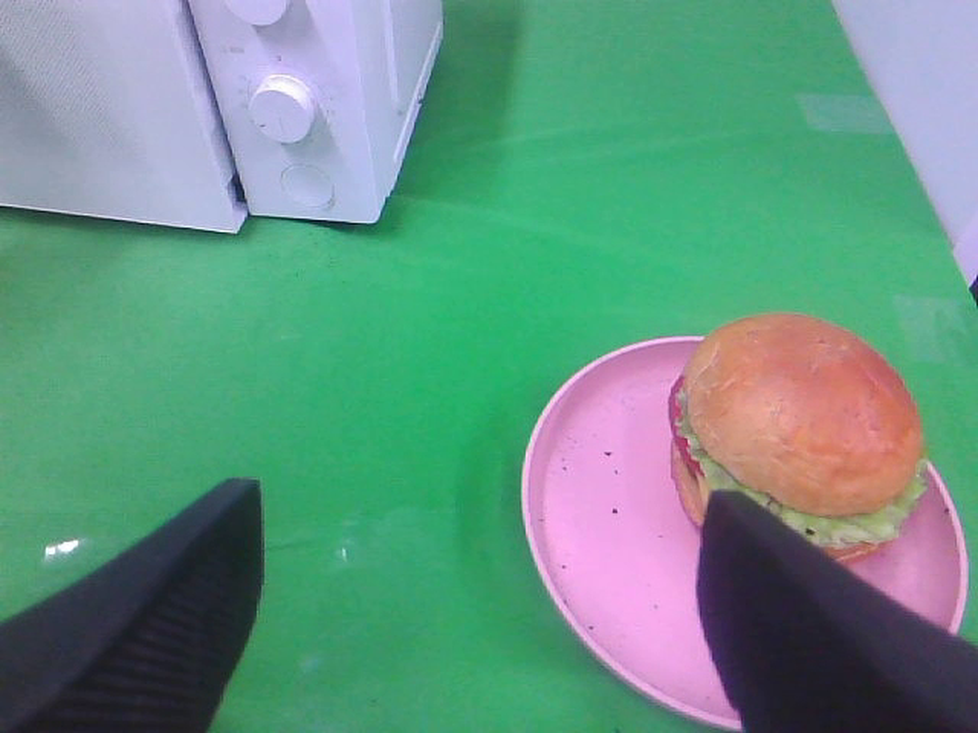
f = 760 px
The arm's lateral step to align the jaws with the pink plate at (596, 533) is 0.061 m to the right.
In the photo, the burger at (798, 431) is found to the right of the gripper.
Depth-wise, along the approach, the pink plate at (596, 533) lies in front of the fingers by 0.236 m.
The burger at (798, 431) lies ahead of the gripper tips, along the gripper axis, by 0.201 m.
